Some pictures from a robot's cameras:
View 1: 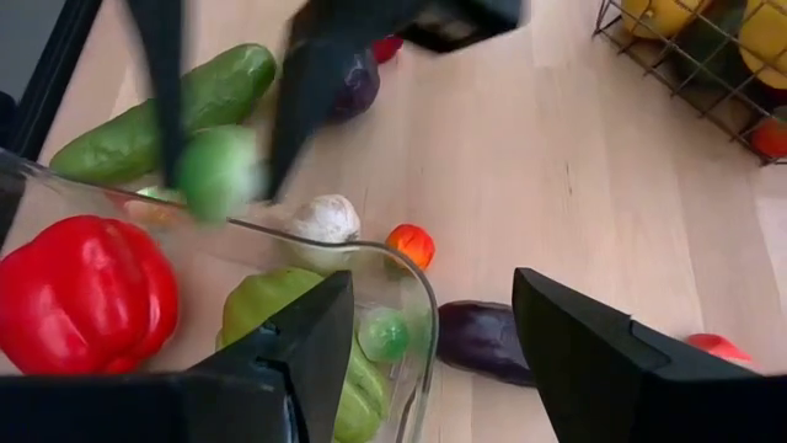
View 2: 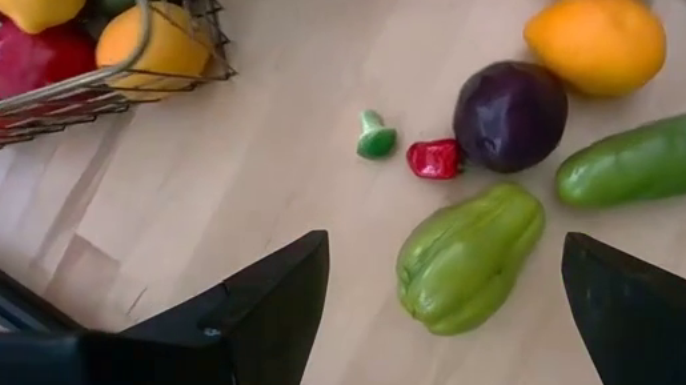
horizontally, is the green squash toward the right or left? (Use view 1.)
left
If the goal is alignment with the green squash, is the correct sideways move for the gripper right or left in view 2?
right
